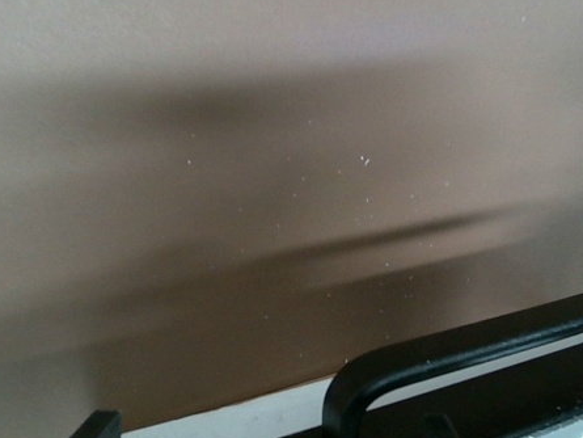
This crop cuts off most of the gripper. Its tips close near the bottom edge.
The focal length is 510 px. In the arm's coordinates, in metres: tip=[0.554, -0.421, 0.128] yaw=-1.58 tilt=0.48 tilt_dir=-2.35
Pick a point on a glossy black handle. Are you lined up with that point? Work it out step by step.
Glossy black handle: at (383, 370)
Going straight down, the gripper lands at: (197, 251)
Error right in the image ≈ 0.040 m
Error up in the image ≈ 0.010 m (measured in the arm's xy plane; from this camera angle, the point appears below the landing spot)
Image right, in the arm's axes = (cos(yaw), sin(yaw)) = (cos(-1.58), sin(-1.58)) = (-0.009, -1.000)
Image up, in the arm's axes = (-sin(yaw), cos(yaw)) = (1.000, -0.009)
Move = error right × image right + error up × image up = 0.040 × (-0.009, -1.000) + 0.010 × (1.000, -0.009) = (0.010, -0.040) m
Goal = tip + move = (0.554, -0.421) + (0.010, -0.040) = (0.564, -0.461) m
Distance to move = √(0.010² + (-0.040)²) = 0.041 m
Lined up (within 0.02 m)? 0.041 ≥ 0.02, so no
